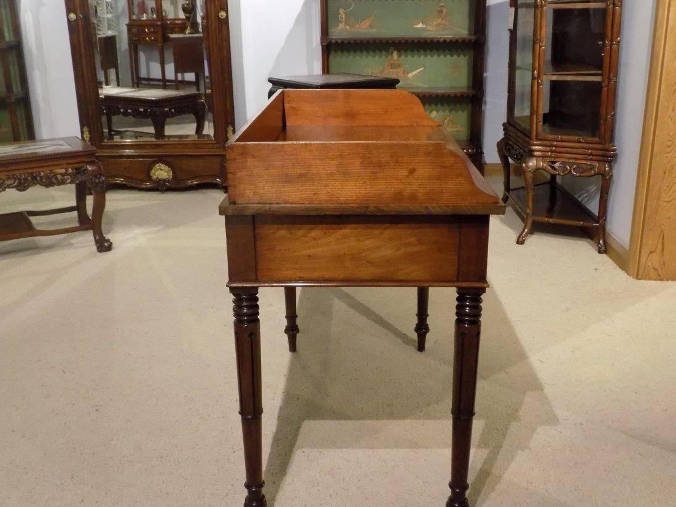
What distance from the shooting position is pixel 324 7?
4554 millimetres

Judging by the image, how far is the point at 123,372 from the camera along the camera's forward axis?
2404 mm

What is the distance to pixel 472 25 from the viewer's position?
186 inches

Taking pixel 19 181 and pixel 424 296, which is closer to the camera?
pixel 424 296

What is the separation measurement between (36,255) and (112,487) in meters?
2.10

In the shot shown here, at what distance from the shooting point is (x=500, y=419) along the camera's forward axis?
2.08m

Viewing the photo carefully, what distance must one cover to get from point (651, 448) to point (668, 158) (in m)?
1.51

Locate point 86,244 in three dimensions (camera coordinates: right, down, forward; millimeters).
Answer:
(-1332, -48, 3773)

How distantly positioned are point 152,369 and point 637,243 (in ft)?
7.02

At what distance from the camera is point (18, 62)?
4964 millimetres

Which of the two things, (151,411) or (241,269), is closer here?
(241,269)

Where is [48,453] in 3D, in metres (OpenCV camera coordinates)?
(-0.79, 0.55, 1.96)

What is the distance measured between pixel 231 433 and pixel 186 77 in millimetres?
3073

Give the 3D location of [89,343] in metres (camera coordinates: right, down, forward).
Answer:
(-0.91, 0.33, 2.63)

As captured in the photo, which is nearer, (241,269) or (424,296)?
(241,269)

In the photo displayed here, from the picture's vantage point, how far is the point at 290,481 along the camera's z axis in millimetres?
1823

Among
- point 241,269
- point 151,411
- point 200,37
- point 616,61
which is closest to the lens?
point 241,269

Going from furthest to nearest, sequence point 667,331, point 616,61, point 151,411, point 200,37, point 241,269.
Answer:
point 200,37 > point 616,61 > point 667,331 > point 151,411 > point 241,269

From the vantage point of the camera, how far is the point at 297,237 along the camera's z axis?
1.42 m

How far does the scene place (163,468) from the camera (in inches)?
74.1

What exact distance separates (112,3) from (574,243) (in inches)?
122

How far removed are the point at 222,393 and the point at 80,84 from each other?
306cm

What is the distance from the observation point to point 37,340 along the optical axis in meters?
2.66
